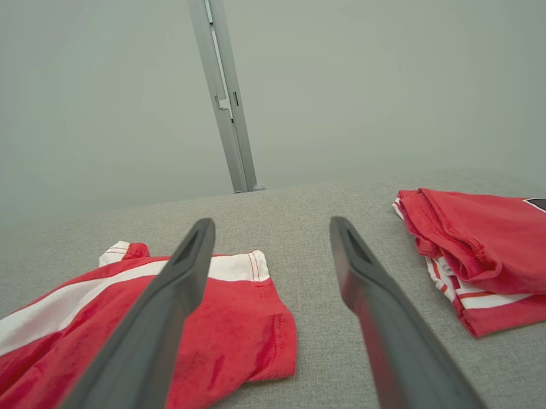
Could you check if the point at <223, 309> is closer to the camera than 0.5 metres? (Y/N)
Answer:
Y.
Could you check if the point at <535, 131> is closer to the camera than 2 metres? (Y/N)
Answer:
Y.
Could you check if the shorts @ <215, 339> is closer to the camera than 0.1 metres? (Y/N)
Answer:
N.
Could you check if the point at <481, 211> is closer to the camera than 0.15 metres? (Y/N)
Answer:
N.
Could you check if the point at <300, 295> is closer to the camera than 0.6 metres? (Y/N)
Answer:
Y.
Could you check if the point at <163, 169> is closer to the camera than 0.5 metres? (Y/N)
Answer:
N.
